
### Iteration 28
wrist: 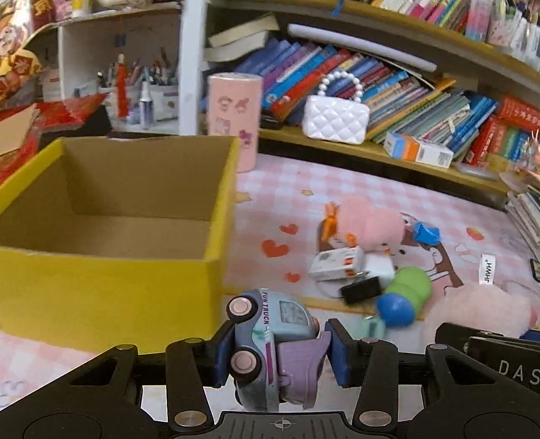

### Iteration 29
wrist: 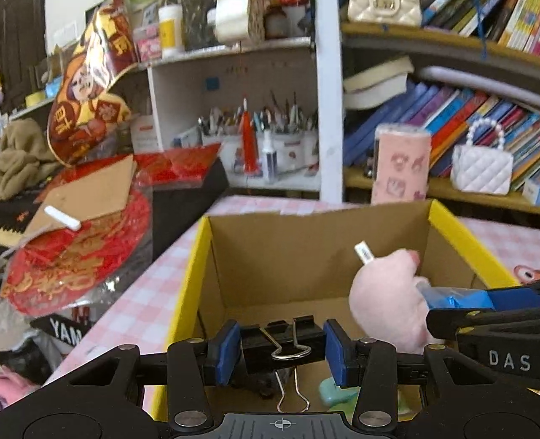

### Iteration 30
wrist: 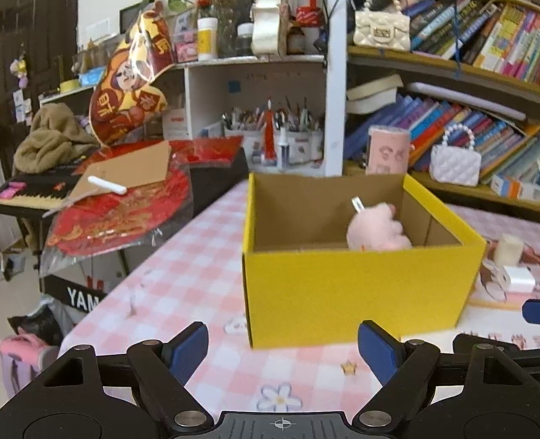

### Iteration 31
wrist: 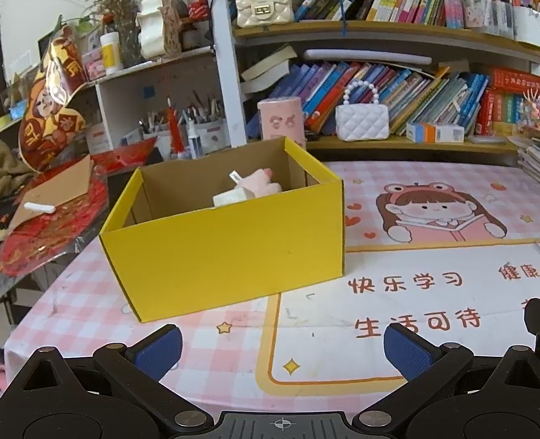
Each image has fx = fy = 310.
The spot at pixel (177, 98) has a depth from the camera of 97 centimeters.
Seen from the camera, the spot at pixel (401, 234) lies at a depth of 41 centimeters.
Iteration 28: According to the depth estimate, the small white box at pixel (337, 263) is 31 centimeters from the camera.
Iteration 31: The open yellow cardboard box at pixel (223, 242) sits 29 centimeters from the camera.
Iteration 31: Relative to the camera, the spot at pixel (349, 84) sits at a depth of 66 centimeters.
